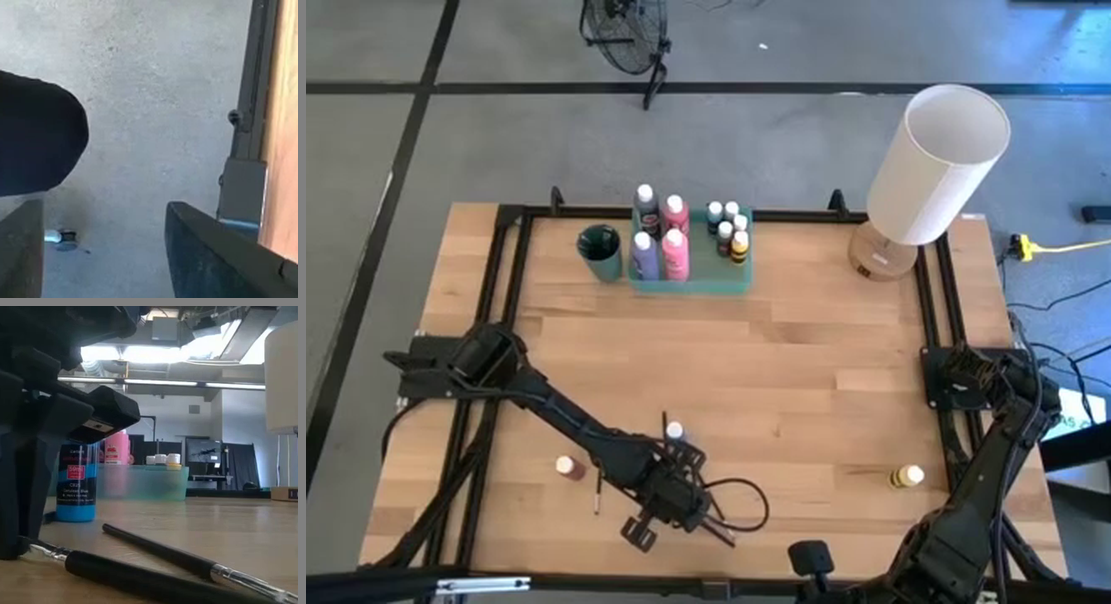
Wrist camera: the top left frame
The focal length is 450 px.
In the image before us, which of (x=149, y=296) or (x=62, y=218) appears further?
(x=62, y=218)

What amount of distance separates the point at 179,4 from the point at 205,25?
0.403 feet

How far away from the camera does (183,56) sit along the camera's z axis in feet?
4.677

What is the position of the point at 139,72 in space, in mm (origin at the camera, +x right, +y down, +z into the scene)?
(-35, -237, 1412)

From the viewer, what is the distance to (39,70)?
144.4 centimetres

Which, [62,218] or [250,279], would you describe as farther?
[62,218]

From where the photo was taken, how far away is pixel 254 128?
0.368m

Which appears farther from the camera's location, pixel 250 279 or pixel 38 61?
pixel 38 61

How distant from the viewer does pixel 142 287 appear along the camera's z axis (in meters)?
1.136

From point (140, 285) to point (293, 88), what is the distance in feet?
2.817

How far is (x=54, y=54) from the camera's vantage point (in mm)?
1464

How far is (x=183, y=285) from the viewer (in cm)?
9.8

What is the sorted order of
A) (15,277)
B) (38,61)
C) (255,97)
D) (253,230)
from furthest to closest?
(38,61) > (255,97) > (253,230) > (15,277)

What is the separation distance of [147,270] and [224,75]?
614mm

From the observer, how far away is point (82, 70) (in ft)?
4.697

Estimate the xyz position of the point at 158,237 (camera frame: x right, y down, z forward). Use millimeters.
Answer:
(20, 228, 1187)

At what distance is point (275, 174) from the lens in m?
0.354

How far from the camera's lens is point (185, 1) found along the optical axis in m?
1.518

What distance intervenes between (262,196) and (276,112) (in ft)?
0.358

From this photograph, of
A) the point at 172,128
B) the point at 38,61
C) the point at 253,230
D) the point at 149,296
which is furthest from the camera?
the point at 38,61

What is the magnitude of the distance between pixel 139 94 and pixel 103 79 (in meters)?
0.129

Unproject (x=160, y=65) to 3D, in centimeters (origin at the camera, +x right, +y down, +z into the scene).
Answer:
(2.8, -25.7, 141.7)

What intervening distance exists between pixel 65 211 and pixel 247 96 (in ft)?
3.042
